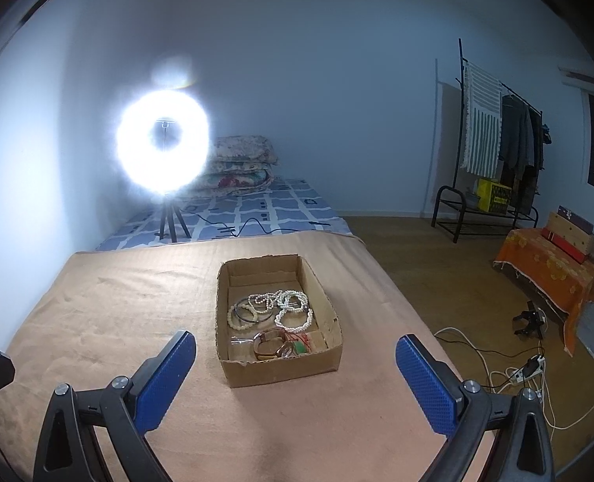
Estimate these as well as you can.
The camera depth at pixel <335, 414> is 10.0 in.
distance from the tripod at <171, 223> to the tan blanket-covered bed at <114, 310> is roughly 13.9 in
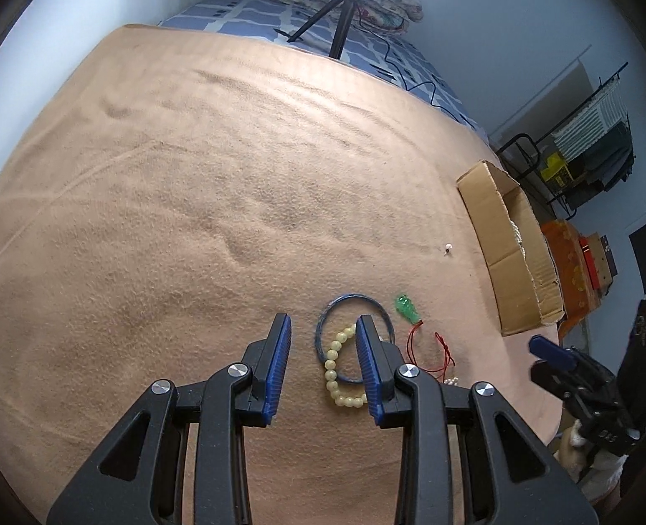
The camera depth at the green pendant at <406, 308> is 8.7 in.
distance from the green pendant at <406, 308> to the box at <509, 252> is roughly 7.2 in
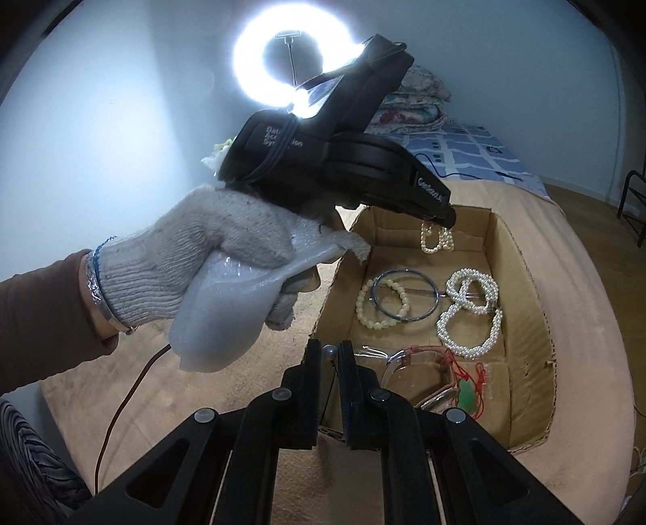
The camera depth at the open cardboard box at <524, 314> is 6.3 in.
distance from the open cardboard box at <524, 314> to pixel <395, 161> is roughly 6.9 in
